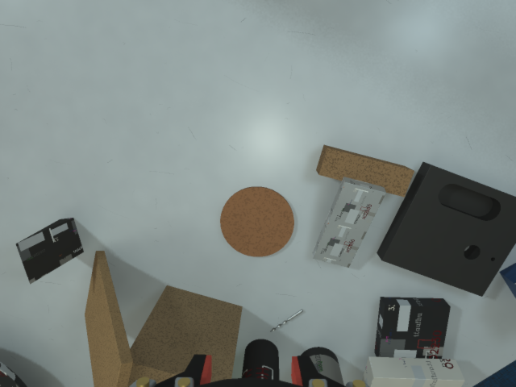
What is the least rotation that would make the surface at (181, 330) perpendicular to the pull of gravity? 90°
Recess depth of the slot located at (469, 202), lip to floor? 15 millimeters
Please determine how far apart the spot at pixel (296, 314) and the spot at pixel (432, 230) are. 204 millimeters
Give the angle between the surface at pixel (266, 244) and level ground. 0°
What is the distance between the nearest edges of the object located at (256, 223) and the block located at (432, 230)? 111 millimeters
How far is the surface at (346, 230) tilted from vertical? 75°
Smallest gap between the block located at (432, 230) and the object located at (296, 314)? 125 millimeters
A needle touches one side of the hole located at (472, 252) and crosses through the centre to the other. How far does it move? 19 millimeters
